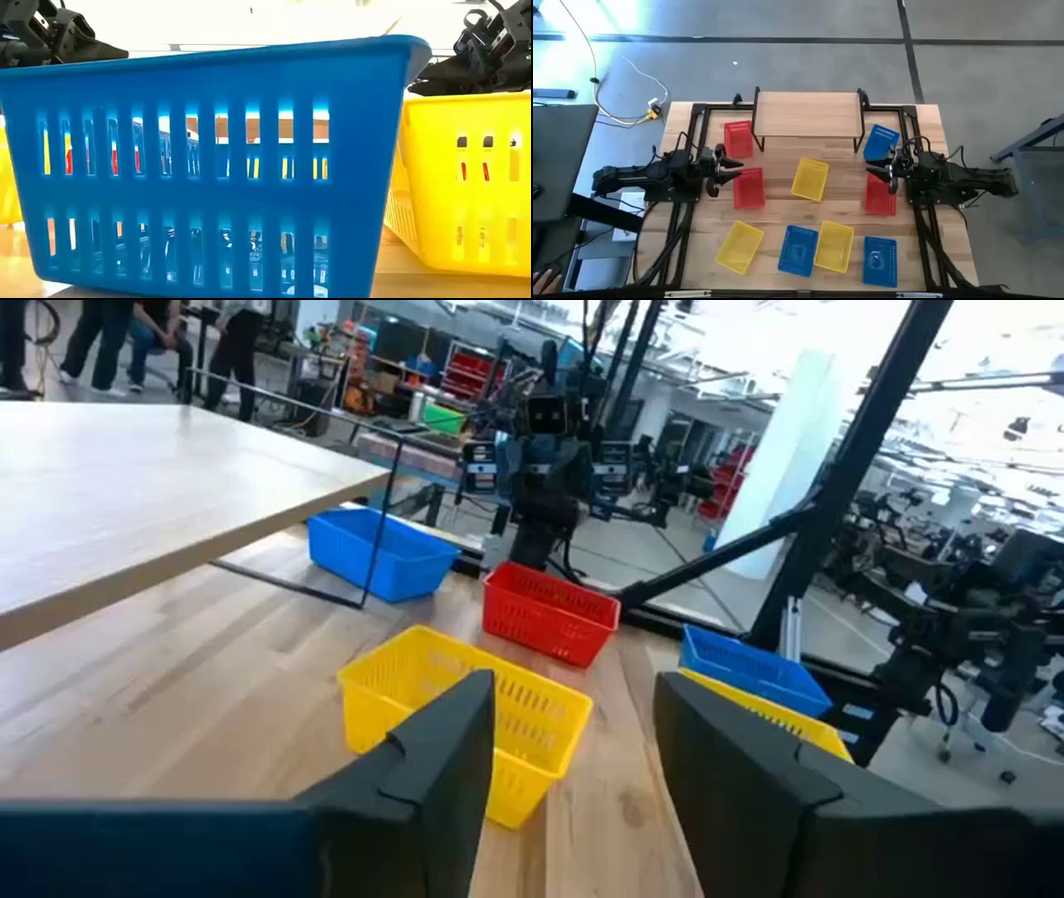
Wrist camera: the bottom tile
- What's the sideways correction so the jaws line up with the yellow basket @ x=529, y=736? (in cm)
- Left 1.6 cm.
- The yellow basket @ x=529, y=736: does the gripper go up or down in its camera picture to point straight at it?
- Down.
- Along the approach direction, how far must the gripper still advance to reach the yellow basket @ x=529, y=736? (in cm)
- ~26.3 cm.
